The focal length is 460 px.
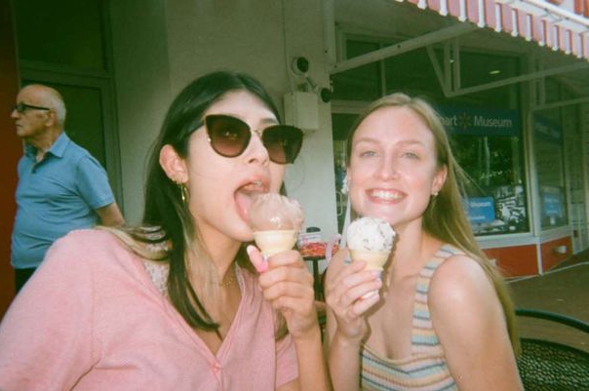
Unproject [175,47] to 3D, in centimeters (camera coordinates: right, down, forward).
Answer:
(-131, -162, 504)

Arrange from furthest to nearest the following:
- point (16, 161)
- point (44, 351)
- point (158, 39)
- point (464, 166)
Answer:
point (464, 166)
point (158, 39)
point (16, 161)
point (44, 351)

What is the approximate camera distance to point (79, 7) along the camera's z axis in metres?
5.36

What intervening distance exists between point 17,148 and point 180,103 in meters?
2.85

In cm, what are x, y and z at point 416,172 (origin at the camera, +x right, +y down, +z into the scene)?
(50, -9, 184)

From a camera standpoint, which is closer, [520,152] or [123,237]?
[123,237]

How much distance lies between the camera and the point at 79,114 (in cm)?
525

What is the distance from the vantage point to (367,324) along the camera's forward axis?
5.75 feet

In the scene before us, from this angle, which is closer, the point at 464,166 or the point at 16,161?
the point at 16,161

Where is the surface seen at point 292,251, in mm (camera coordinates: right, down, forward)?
(-8, 180, 1469)

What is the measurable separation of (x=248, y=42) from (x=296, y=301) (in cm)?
491

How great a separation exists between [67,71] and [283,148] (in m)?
4.32

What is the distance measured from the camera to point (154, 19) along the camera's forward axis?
507 centimetres

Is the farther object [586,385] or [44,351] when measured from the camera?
[586,385]

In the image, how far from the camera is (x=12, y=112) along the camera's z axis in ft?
12.3

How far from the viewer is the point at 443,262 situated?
1651mm

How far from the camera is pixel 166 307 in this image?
4.57ft

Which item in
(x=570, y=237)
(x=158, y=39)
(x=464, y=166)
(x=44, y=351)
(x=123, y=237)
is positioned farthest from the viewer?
(x=570, y=237)

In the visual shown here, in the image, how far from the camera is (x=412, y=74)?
332 inches

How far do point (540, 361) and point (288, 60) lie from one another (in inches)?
198

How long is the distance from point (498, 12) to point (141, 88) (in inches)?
150

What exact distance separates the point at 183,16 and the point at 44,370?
466 centimetres

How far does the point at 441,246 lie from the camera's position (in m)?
1.86
